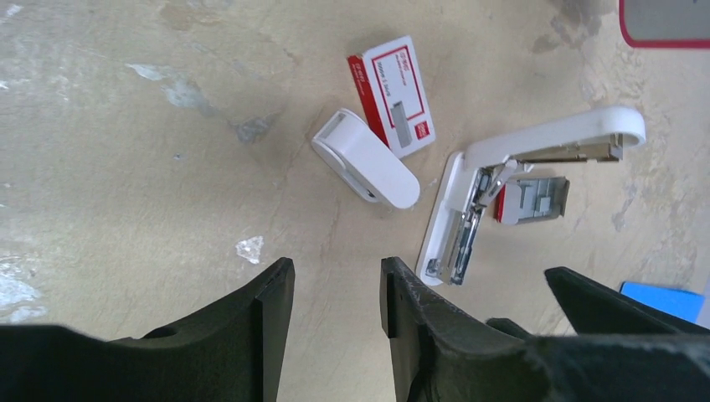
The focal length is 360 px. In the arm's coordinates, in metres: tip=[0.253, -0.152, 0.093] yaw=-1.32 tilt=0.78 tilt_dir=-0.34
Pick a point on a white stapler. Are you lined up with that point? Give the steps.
White stapler: at (346, 142)
Going straight down, the gripper lands at: (281, 221)
Gap right in the picture ≈ 0.028 m
Gap up in the picture ≈ 0.048 m
Picture right, in the arm's axes = (cos(yaw), sin(yaw)) = (cos(-1.32), sin(-1.32)) = (0.248, -0.969)
Picture up, in the arm's axes = (-sin(yaw), cos(yaw)) = (0.969, 0.248)
Move = gap right × picture right + gap up × picture up = 0.028 × (0.248, -0.969) + 0.048 × (0.969, 0.248) = (0.053, -0.015) m
New position = tip + move = (0.253, -0.152) + (0.053, -0.015) = (0.306, -0.167) m
Length of the move = √(0.053² + (-0.015)²) = 0.055 m
Lined up (within 0.02 m)? 0.055 ≥ 0.02, so no
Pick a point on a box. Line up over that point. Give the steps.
Box: at (385, 67)
Going straight down, the gripper lands at: (281, 221)
Gap right in the picture ≈ 0.059 m
Gap up in the picture ≈ 0.091 m
Picture right, in the arm's axes = (cos(yaw), sin(yaw)) = (cos(-1.32), sin(-1.32)) = (0.248, -0.969)
Picture up, in the arm's axes = (-sin(yaw), cos(yaw)) = (0.969, 0.248)
Move = gap right × picture right + gap up × picture up = 0.059 × (0.248, -0.969) + 0.091 × (0.969, 0.248) = (0.103, -0.035) m
New position = tip + move = (0.253, -0.152) + (0.103, -0.035) = (0.356, -0.187) m
Length of the move = √(0.103² + (-0.035)²) = 0.109 m
Lined up before moving (within 0.02 m)? 0.109 ≥ 0.02, so no
